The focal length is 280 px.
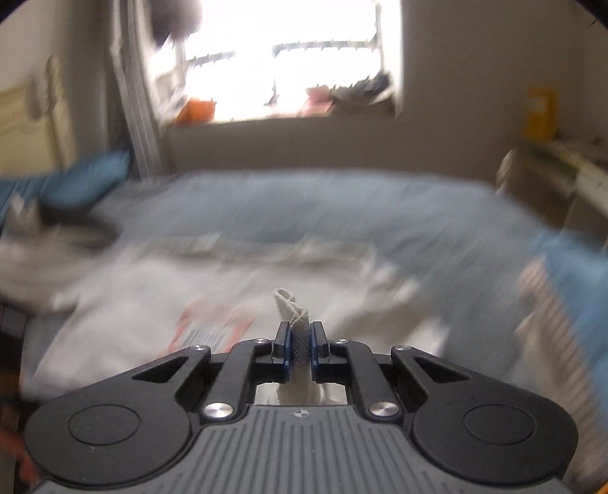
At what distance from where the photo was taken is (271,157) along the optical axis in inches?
56.98

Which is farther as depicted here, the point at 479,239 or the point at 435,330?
the point at 479,239

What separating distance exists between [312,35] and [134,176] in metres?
1.528

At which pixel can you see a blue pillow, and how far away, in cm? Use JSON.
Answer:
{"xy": [87, 182], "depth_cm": 83.0}

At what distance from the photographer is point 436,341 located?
0.962 ft

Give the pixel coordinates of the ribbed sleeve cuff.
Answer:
[293,308]

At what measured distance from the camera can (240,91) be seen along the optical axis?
1.843m

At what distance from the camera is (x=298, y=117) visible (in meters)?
1.320

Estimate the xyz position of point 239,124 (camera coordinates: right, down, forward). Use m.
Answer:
(-0.335, -0.750, 1.393)

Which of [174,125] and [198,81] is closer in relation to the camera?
[174,125]

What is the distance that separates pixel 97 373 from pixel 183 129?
1.555 metres

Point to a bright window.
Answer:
(289, 57)

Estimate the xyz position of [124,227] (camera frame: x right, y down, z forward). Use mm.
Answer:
(-472, -95, 654)

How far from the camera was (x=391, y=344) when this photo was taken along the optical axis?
305 mm

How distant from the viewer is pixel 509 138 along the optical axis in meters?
1.057

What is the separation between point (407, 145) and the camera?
49.63 inches

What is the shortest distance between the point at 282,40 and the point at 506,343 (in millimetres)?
2187

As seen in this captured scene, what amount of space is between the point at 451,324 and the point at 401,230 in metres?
0.243

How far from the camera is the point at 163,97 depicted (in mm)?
1657
